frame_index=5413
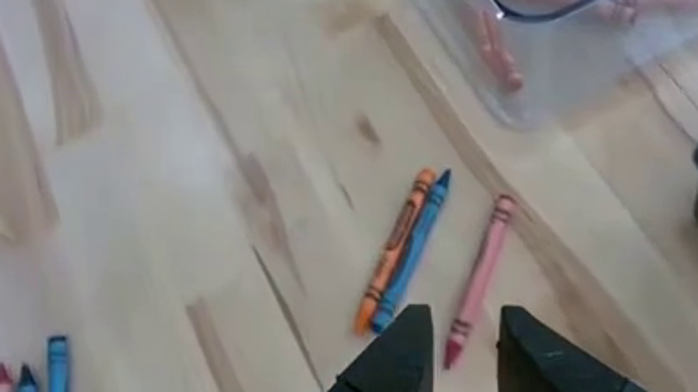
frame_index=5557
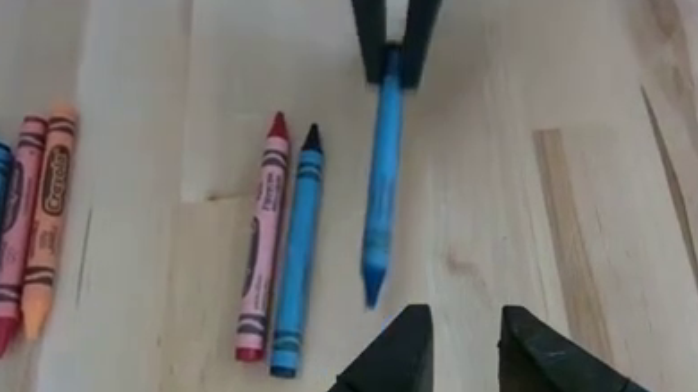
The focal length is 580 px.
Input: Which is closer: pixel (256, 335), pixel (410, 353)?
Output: Pixel (410, 353)
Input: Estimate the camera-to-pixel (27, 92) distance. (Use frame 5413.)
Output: Roughly 38.4 cm
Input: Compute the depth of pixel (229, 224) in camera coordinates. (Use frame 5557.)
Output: Roughly 21.5 cm
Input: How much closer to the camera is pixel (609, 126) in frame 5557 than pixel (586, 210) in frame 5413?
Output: 8.0 cm
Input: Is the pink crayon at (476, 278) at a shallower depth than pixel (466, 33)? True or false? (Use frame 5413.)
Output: True
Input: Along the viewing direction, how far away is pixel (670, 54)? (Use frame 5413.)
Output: Roughly 31.3 cm
